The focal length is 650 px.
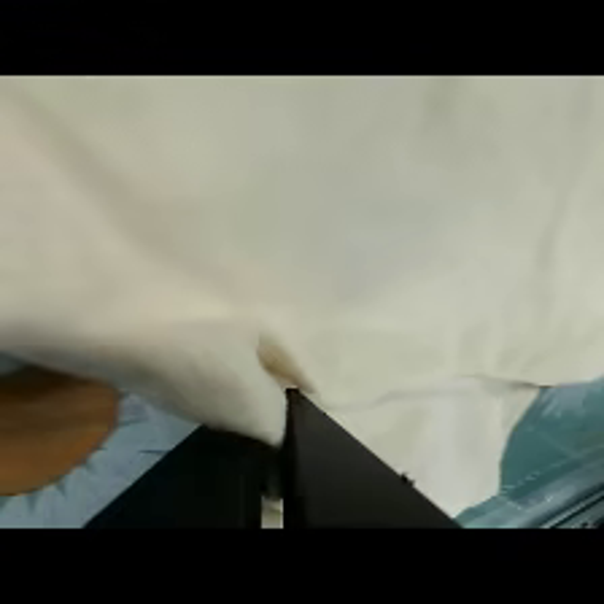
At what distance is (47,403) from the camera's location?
0.486 ft

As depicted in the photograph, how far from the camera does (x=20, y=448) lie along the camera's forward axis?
0.150 m

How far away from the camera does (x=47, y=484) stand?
0.525 ft

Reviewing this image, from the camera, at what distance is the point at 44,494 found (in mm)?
162
